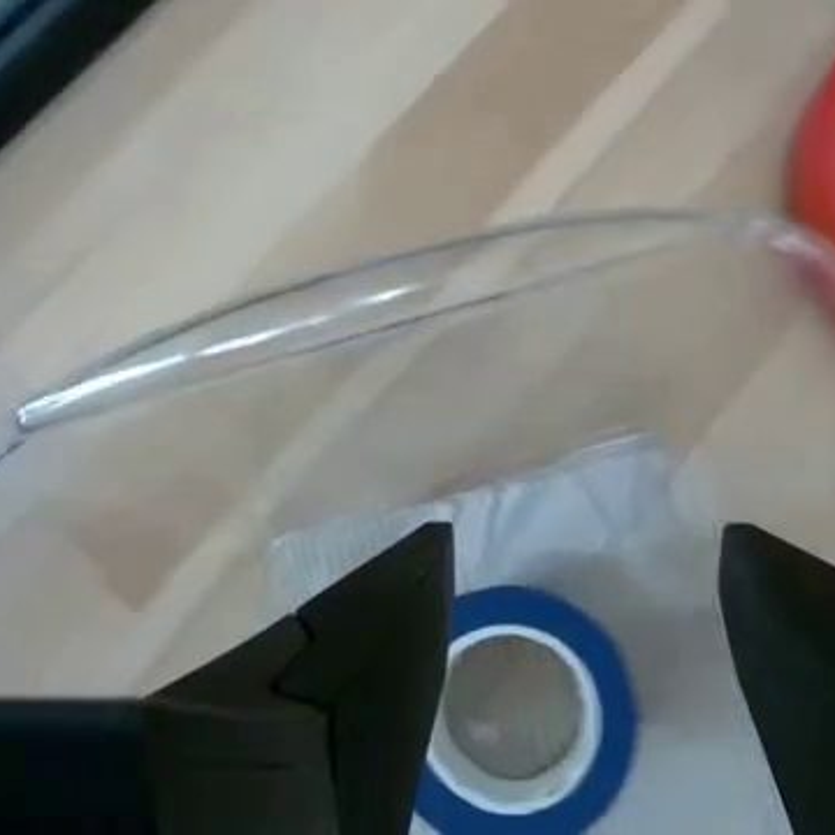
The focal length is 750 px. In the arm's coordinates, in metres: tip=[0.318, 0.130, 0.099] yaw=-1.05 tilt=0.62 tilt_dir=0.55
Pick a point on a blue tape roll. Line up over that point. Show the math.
Blue tape roll: pixel (504, 604)
Going straight down, the gripper lands at: (563, 591)
Error right in the image ~ -0.015 m
Error up in the image ~ -0.003 m
Image right, in the arm's axes = (cos(yaw), sin(yaw)) = (cos(-1.05), sin(-1.05)) = (0.498, -0.867)
Image up, in the arm's axes = (-sin(yaw), cos(yaw)) = (0.867, 0.498)
Move = error right * image right + error up * image up = -0.015 * (0.498, -0.867) + (-0.003) * (0.867, 0.498) = (-0.010, 0.012) m
Target = tip + move = (0.318, 0.130) + (-0.010, 0.012) = (0.308, 0.142) m
Length of the move = sqrt((-0.010)**2 + 0.012**2) = 0.016 m
Lined up already (within 0.02 m)? 0.016 < 0.02, so yes
